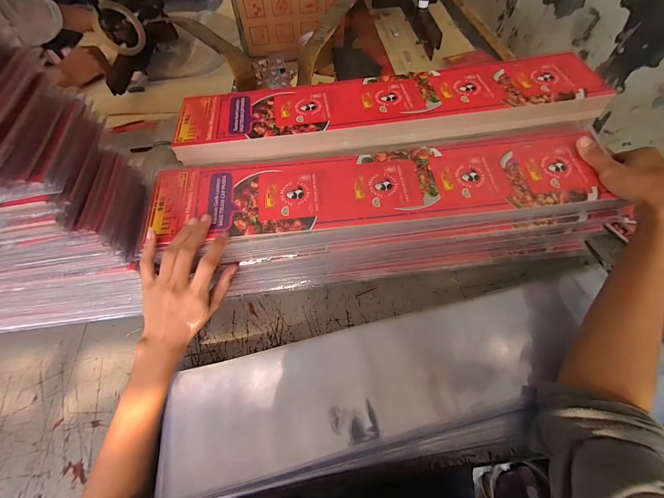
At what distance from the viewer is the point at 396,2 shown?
0.73 m

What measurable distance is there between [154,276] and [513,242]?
0.46m

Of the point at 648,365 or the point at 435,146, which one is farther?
the point at 435,146

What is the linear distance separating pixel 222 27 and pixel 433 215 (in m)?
0.88

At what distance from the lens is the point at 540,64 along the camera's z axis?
0.41 m

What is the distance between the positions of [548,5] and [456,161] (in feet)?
4.66

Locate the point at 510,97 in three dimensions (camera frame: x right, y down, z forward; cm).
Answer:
(23.0, -19.5, 37.3)

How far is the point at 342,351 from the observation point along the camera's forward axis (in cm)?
35.4

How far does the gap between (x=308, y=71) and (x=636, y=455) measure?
0.71 meters

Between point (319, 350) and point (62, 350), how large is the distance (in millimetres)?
359

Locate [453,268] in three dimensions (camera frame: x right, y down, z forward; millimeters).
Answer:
(182, 30, 436)

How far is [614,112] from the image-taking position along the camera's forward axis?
96.3 centimetres

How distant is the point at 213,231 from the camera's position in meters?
0.33

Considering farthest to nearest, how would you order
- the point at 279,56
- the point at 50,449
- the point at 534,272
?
the point at 279,56 > the point at 534,272 > the point at 50,449

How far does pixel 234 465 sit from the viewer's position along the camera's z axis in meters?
0.29

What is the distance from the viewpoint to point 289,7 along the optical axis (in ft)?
2.20

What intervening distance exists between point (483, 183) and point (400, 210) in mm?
108

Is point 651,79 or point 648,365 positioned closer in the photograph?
point 648,365

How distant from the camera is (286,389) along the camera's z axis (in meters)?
0.34

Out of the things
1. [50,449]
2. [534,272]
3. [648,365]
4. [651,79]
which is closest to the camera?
[648,365]

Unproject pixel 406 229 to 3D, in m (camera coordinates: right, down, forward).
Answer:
(0.089, -0.024, 0.344)

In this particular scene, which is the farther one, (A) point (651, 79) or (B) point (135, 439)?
(A) point (651, 79)

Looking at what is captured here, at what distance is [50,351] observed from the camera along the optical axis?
400mm
